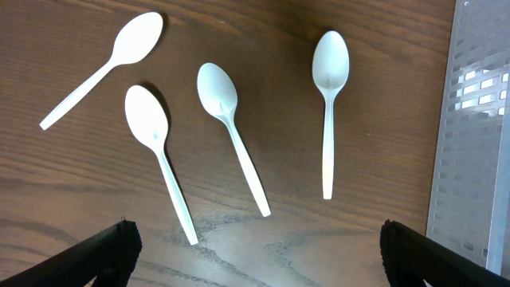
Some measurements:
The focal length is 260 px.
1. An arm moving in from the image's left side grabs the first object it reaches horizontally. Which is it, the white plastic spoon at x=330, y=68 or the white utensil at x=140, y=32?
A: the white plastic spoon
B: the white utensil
B
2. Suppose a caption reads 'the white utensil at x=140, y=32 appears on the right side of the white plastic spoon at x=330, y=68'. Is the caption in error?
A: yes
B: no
A
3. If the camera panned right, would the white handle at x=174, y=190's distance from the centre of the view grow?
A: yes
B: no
A
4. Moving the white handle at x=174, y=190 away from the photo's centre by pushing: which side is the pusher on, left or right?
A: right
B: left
A
